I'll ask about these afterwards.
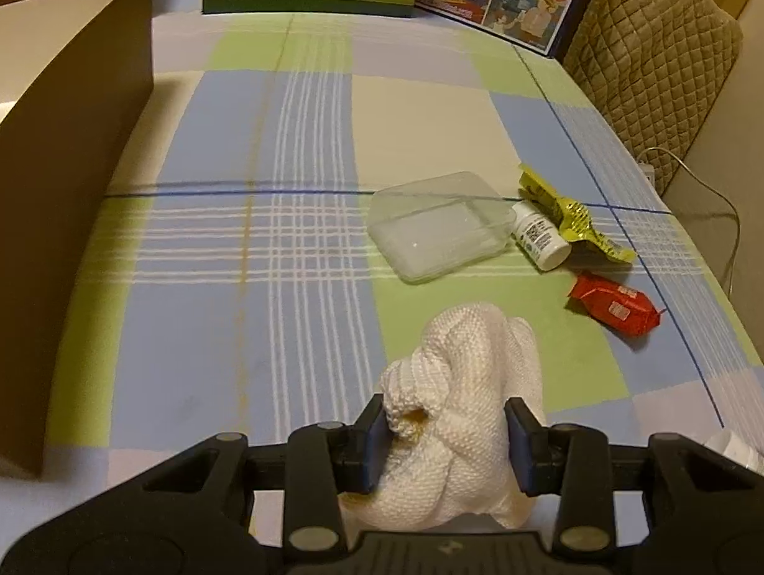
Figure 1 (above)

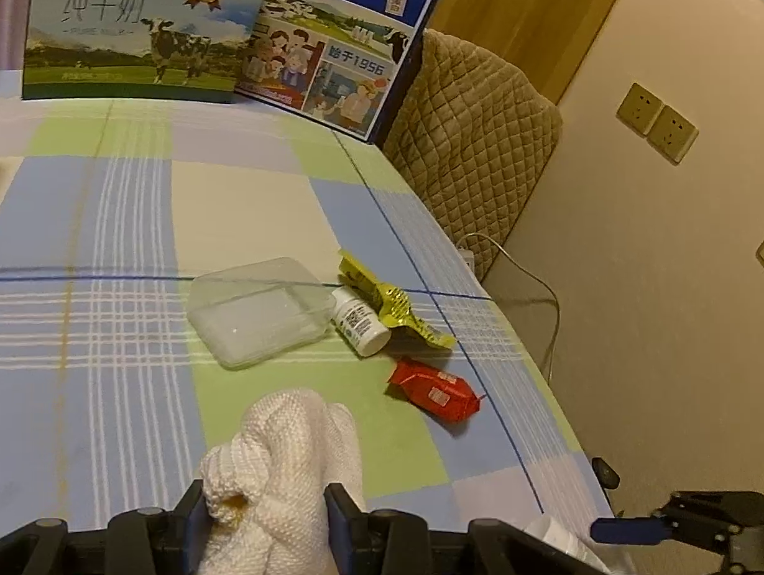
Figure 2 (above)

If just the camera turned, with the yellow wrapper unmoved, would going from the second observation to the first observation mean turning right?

no

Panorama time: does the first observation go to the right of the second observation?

no

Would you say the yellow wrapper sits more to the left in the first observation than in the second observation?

no

